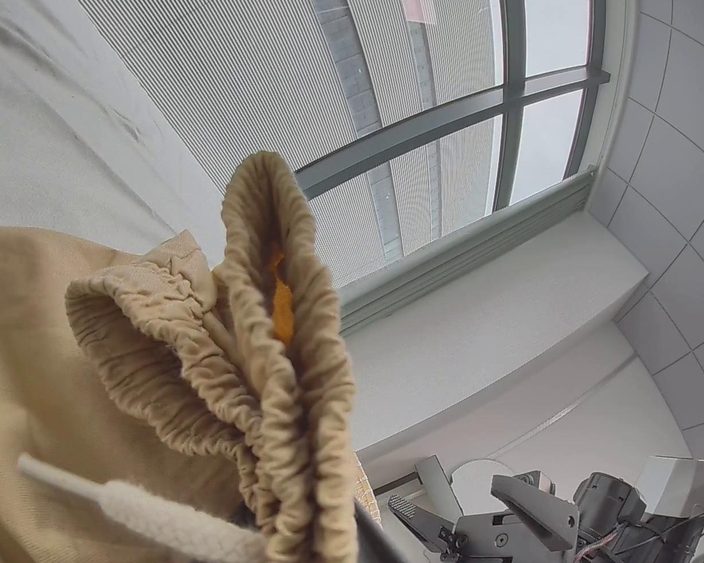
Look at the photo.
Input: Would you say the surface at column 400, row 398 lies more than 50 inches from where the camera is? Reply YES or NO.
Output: YES
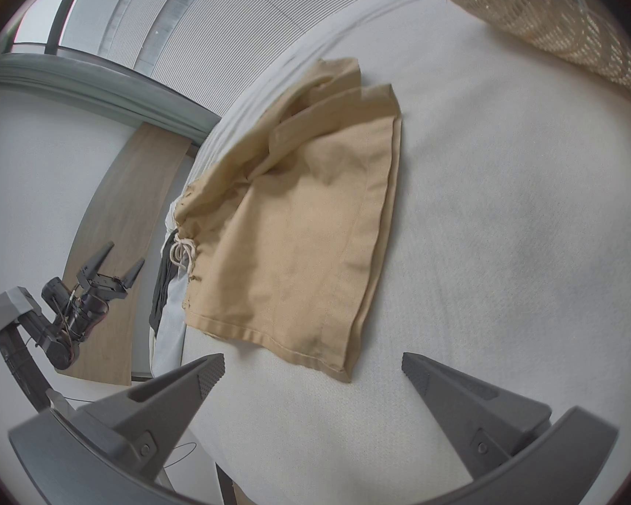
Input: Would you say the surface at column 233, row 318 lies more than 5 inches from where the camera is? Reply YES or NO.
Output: YES
